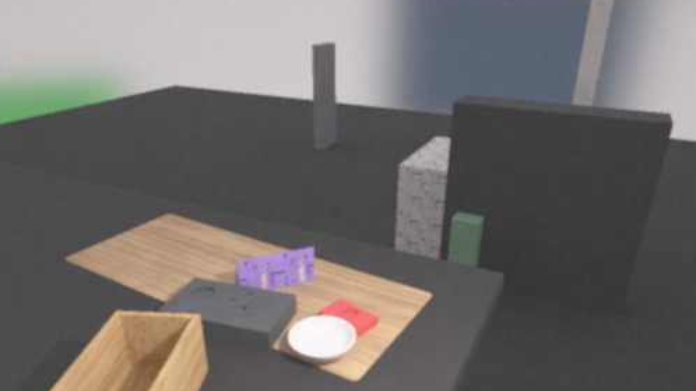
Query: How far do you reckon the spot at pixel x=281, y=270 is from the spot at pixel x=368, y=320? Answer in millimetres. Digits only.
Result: 156
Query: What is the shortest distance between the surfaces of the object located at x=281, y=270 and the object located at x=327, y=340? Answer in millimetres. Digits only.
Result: 118
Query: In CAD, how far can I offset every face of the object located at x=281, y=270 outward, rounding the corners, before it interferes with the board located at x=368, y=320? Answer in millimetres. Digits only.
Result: 76
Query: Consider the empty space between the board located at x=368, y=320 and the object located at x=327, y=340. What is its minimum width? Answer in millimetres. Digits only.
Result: 8
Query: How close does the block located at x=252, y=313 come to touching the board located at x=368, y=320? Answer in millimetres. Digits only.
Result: 32
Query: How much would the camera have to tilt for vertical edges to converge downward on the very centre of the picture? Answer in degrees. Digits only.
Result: 69
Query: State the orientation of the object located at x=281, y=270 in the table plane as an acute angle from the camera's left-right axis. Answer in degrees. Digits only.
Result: 24
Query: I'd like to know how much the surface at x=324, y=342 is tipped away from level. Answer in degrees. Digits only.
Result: 2
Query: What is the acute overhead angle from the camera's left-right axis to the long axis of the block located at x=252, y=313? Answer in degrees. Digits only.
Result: 17
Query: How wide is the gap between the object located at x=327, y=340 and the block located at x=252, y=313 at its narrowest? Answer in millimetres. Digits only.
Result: 20
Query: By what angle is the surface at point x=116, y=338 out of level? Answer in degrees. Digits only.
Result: 90
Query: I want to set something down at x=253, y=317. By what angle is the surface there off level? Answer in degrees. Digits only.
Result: 0
